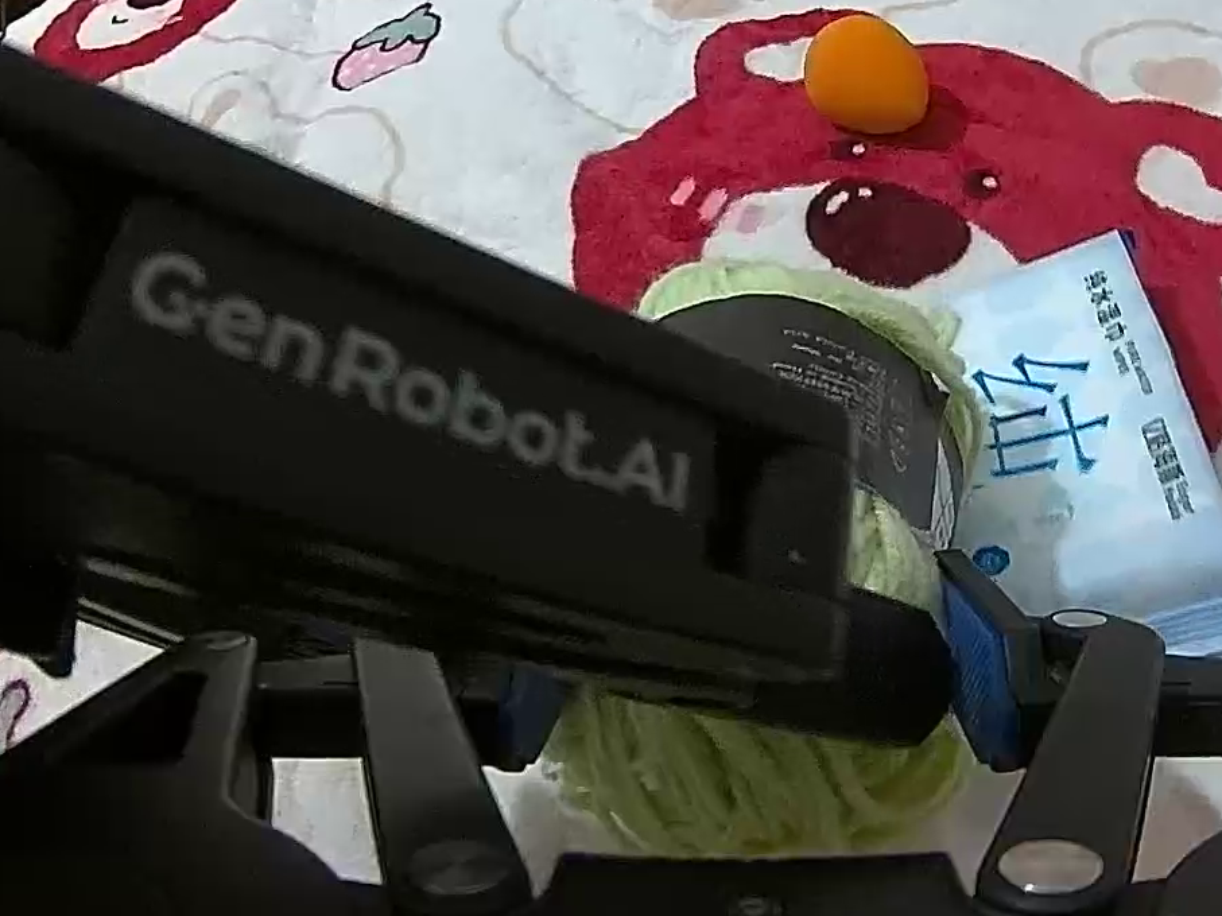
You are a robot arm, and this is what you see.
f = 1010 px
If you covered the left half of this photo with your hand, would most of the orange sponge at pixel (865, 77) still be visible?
Yes
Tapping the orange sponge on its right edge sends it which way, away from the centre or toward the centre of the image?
Toward the centre
